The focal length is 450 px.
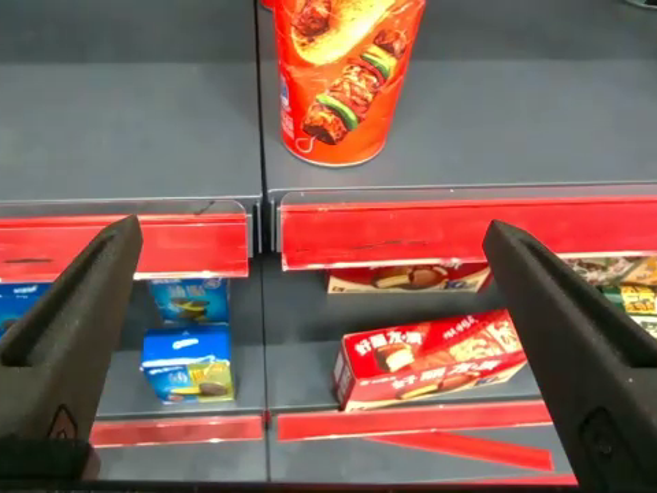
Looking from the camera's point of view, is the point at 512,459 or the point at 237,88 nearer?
the point at 237,88

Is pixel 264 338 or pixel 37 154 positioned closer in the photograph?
pixel 37 154

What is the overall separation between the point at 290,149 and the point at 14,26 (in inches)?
10.93

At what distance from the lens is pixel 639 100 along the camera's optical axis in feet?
1.129

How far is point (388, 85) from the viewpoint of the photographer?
0.242 meters

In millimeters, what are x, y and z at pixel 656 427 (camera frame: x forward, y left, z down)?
(70, -48, 27)

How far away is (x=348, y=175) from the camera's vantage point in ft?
0.891

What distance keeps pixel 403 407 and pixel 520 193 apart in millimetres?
404

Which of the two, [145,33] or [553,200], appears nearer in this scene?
[553,200]

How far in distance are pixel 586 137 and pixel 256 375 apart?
46.2 centimetres

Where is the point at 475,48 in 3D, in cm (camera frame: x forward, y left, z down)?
(37.0, -11.7, -15.9)

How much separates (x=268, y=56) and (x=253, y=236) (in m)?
0.168

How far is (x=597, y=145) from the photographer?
30.9 centimetres

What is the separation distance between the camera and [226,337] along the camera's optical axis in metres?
0.496

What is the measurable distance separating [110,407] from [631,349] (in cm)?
59.3

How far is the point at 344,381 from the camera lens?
1.827 ft

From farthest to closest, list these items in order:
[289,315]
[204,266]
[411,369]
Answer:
[289,315]
[411,369]
[204,266]

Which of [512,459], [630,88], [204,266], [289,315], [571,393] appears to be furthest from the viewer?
[512,459]

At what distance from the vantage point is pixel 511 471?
834mm

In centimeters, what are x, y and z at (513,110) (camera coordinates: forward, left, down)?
(32.4, -12.8, -9.5)

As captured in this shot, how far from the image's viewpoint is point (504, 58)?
1.195 ft

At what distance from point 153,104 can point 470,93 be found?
225mm

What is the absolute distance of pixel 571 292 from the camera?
0.325 ft
